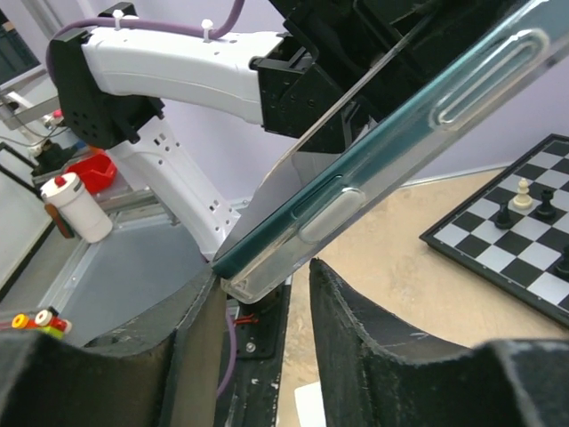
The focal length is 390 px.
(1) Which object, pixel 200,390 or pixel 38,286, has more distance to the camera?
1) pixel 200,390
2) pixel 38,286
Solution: 2
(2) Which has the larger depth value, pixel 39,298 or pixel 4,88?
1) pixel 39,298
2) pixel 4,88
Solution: 1
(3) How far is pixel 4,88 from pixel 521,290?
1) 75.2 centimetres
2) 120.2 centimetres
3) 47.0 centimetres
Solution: 2
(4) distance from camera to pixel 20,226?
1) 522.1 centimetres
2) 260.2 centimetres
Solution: 2
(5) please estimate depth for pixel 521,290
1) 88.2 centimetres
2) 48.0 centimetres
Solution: 2
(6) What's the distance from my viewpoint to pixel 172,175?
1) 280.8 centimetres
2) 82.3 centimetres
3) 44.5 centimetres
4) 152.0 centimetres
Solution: 3
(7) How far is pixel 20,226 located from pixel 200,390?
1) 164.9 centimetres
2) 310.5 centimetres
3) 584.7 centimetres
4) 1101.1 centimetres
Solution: 2
